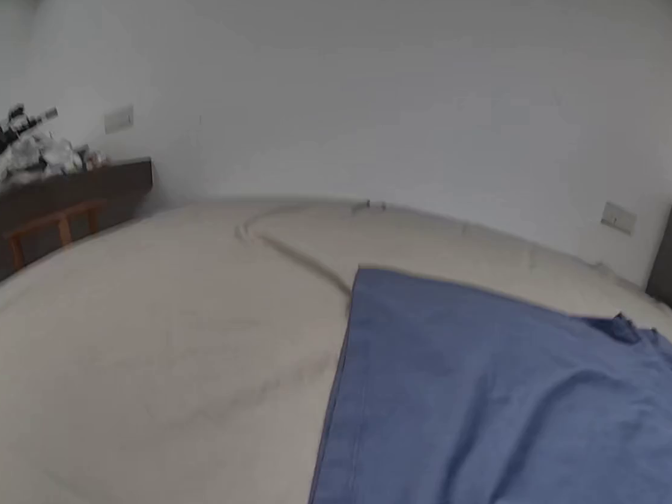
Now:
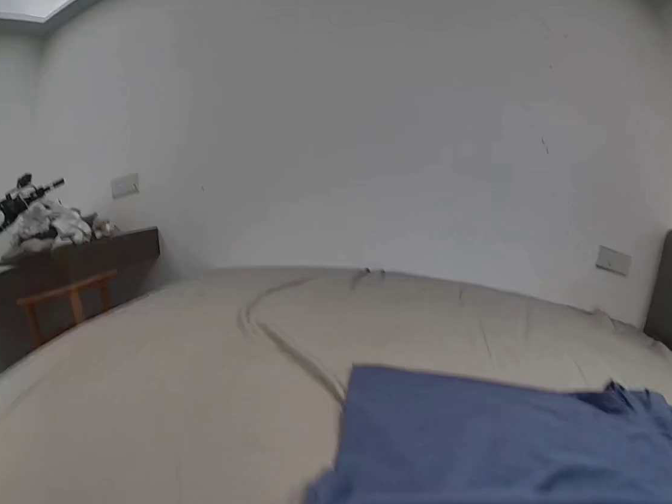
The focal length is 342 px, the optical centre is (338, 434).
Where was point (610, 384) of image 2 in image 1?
[619, 315]
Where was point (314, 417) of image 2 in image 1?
[319, 305]
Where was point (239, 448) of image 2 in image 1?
[238, 327]
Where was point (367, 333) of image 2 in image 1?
[371, 247]
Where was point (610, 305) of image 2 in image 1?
[613, 261]
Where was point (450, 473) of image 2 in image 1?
[466, 360]
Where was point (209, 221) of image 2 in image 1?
[206, 150]
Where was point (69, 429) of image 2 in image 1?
[52, 326]
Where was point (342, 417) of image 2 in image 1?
[349, 305]
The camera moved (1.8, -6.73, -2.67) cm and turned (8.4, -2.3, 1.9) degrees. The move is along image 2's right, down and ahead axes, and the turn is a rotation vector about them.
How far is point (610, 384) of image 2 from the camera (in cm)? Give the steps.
Match in image 1: (619, 315)
Lens distortion: too large to triangulate
Estimated depth ~ 49.1 cm
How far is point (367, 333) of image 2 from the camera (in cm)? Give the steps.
Match in image 1: (371, 247)
Lens distortion: too large to triangulate
Estimated depth ~ 64.9 cm
